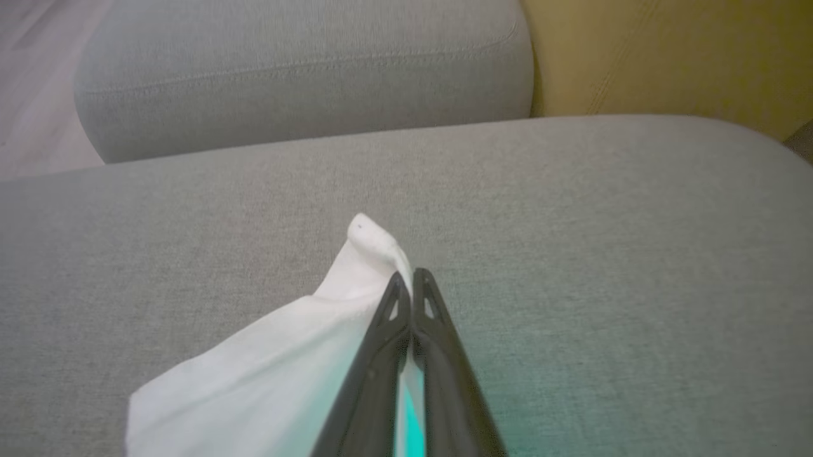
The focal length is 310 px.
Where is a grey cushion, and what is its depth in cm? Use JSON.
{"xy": [210, 73], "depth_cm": 32.4}
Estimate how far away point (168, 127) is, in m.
0.349
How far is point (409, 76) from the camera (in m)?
0.331
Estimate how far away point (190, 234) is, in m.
0.178
